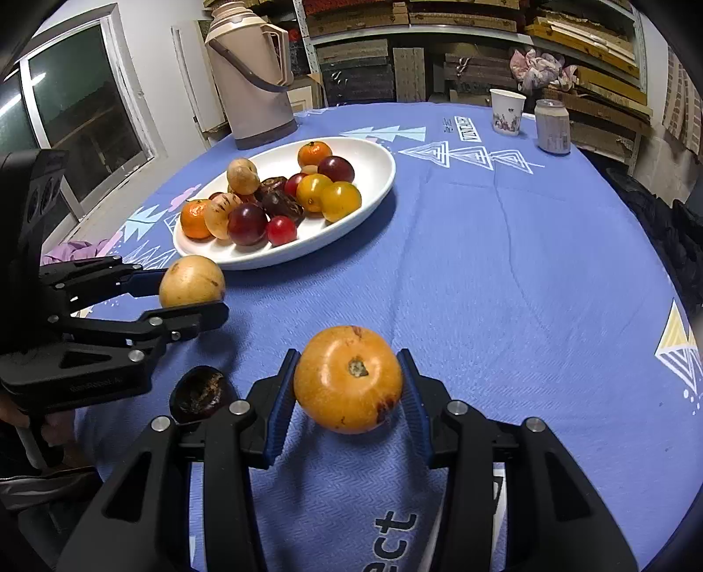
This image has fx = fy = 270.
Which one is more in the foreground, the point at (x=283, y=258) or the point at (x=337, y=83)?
The point at (x=283, y=258).
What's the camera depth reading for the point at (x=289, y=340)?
0.179 meters.
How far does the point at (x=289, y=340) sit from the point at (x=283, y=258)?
0.064 meters.
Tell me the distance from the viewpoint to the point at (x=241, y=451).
0.062 meters.
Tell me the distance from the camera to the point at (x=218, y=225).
0.237 meters.
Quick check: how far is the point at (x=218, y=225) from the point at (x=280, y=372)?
0.193 meters.
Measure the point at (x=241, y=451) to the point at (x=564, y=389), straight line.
0.171 meters.
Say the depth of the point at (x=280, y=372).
0.102 meters.
